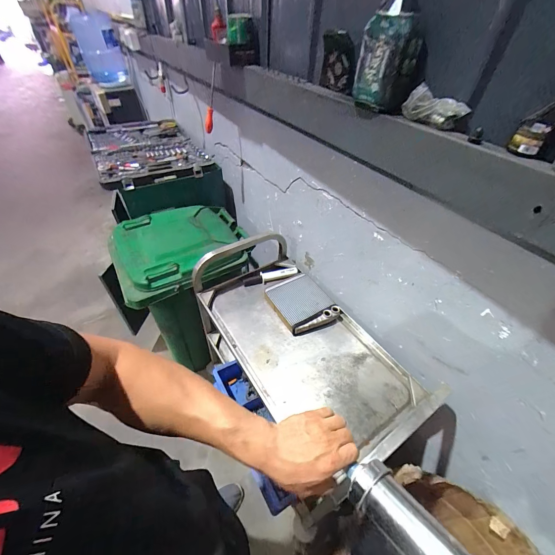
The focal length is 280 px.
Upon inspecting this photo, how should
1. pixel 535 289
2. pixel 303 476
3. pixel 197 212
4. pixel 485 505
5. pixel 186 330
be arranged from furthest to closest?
1. pixel 197 212
2. pixel 186 330
3. pixel 485 505
4. pixel 535 289
5. pixel 303 476

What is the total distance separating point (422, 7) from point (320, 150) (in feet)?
1.382

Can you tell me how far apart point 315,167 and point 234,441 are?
83.0 cm

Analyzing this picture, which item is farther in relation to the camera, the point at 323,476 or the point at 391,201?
the point at 391,201

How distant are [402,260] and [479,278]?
184mm

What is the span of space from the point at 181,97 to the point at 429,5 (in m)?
1.484

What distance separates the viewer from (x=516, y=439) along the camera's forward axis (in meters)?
0.652

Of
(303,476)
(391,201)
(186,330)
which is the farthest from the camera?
(186,330)

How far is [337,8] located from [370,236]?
566 mm

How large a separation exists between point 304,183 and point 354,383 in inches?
26.60

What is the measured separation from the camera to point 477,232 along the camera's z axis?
1.801ft

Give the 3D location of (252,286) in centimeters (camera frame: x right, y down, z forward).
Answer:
(-9.8, 3.4, 108.5)

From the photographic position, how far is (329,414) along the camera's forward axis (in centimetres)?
40.4

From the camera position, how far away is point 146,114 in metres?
2.258

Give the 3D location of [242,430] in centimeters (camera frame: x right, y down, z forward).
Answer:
(-4.3, 19.0, 34.4)

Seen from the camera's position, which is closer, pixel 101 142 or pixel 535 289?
pixel 535 289

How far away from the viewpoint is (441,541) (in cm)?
29.7

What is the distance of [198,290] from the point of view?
1060mm

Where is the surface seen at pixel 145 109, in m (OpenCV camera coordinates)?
(-1.084, -1.378, 2.269)

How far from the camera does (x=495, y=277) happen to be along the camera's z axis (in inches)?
21.97

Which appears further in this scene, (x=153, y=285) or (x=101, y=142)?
(x=101, y=142)

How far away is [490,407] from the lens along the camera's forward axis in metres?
0.674

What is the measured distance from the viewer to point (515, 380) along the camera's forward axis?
60.5cm
